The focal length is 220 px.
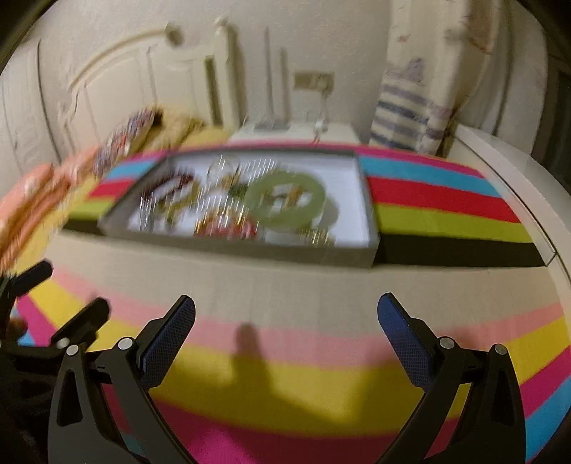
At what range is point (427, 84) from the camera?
0.45 meters

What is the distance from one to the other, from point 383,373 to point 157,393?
0.15 m

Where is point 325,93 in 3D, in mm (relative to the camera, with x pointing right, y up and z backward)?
(172, 639, -826)

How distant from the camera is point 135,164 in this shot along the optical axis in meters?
0.37

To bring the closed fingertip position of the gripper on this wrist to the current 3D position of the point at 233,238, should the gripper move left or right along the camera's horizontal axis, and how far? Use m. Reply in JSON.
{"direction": "left", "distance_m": 0.043}

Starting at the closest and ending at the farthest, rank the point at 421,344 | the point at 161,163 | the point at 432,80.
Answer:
the point at 421,344 → the point at 161,163 → the point at 432,80

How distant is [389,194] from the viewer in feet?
0.81

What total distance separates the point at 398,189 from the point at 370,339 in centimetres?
20.2

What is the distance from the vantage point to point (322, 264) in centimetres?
17.6

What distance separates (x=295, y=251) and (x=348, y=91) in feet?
3.12

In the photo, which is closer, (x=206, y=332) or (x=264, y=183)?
(x=206, y=332)

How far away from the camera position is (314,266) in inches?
6.96

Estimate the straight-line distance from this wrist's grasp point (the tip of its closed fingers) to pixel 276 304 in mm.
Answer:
29

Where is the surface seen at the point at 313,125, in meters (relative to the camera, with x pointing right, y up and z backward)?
(0.114, 0.488, -0.877)

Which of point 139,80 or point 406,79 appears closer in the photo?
point 406,79

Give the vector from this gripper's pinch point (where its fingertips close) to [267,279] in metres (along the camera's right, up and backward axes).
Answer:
(-0.016, 0.002, -0.040)

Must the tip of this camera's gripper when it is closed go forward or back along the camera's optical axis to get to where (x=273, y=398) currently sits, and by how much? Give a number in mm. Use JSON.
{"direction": "back", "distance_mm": 23}

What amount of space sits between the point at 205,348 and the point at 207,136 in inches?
35.68

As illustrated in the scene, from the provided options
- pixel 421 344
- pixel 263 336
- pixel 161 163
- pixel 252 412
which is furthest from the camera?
pixel 161 163

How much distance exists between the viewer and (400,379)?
4.21 inches

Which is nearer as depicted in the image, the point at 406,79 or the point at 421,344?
the point at 421,344

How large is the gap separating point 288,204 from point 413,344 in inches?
7.12

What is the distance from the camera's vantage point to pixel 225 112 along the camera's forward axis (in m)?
0.88

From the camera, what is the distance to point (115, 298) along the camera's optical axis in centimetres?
15.3

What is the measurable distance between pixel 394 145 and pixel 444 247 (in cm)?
57.3

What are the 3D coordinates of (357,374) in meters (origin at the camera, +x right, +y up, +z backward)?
(0.045, -0.088, -0.114)

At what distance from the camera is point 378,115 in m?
0.63
